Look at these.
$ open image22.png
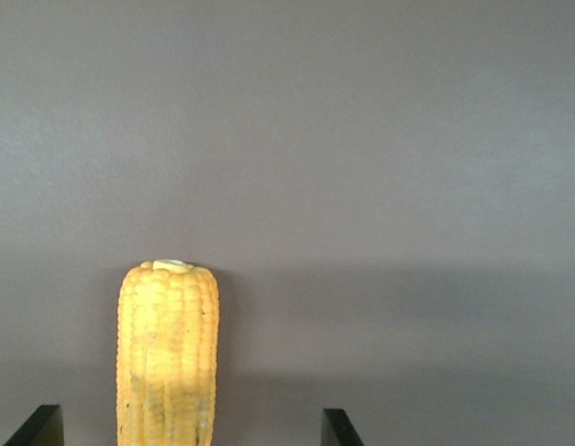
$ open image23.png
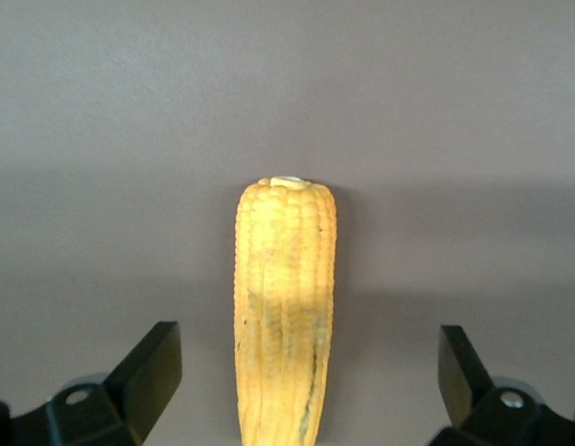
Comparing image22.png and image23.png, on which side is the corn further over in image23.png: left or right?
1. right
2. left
1
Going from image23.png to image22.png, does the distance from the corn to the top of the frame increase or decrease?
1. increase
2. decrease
1
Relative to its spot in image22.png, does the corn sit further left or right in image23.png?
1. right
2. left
1
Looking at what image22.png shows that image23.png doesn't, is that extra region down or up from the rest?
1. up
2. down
1
